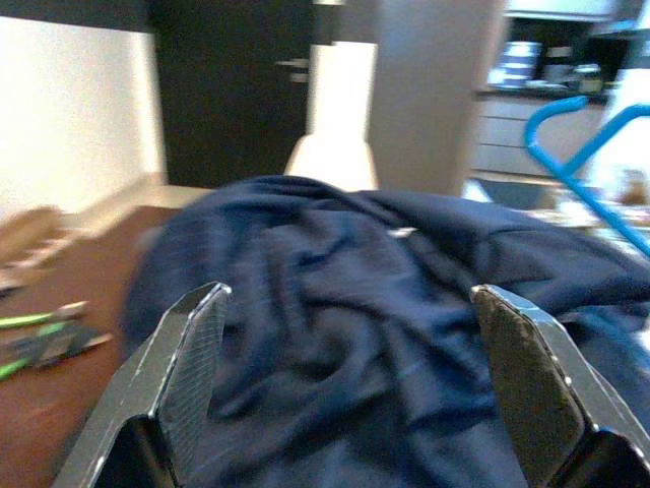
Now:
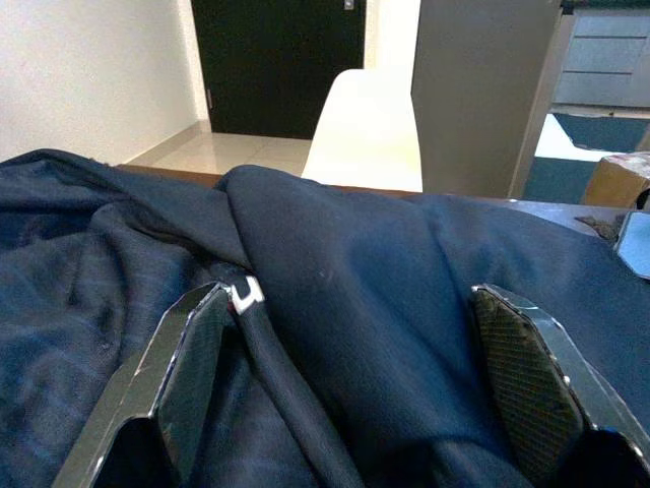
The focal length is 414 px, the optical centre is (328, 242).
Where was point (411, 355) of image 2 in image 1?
[443, 261]
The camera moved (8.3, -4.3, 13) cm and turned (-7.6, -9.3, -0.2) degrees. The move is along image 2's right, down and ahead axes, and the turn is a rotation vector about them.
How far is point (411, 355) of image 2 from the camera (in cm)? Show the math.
In image 1: (443, 261)
Lens distortion: small
With the camera's turn undone = (443, 261) rotated by (7.6, 9.3, 0.2) degrees = (520, 206)
Parallax in y = 206 - 355 = -149 px
Pixels from centre = 206 - 242 = -36 px
Depth = (focal length * move down - pixels from centre * move ahead) / parallax = (414 * (-4.3) - (-36) * 13) / (-149) = (-1780.2 - (-468)) / (-149) = -1312.2 / (-149) = 8.8 cm
